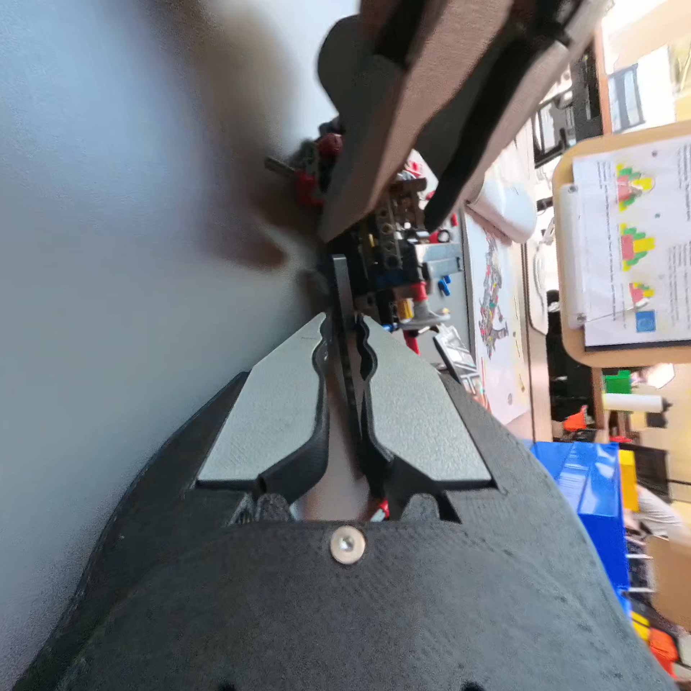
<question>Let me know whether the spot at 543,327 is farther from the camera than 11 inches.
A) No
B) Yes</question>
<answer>B)</answer>
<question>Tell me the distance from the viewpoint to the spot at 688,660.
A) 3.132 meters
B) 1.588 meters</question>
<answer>A)</answer>
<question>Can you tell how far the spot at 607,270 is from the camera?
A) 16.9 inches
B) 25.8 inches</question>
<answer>A)</answer>
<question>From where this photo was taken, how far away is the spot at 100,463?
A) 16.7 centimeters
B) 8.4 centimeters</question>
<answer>B)</answer>
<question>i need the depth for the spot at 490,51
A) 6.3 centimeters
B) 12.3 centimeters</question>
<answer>B)</answer>
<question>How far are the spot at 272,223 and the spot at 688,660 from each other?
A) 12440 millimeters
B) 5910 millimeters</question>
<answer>B)</answer>
